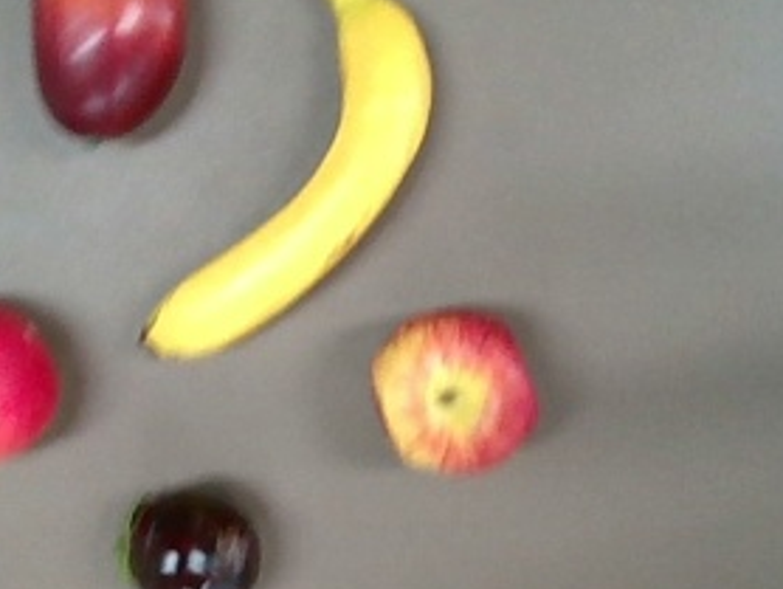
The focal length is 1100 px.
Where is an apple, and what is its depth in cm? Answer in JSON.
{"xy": [452, 390], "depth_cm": 44.6}
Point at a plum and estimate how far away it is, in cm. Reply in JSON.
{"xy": [190, 553], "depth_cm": 47.4}
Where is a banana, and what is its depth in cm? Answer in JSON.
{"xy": [322, 181], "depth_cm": 46.1}
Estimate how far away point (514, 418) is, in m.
0.45
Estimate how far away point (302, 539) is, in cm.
52.2
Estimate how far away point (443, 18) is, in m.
0.48
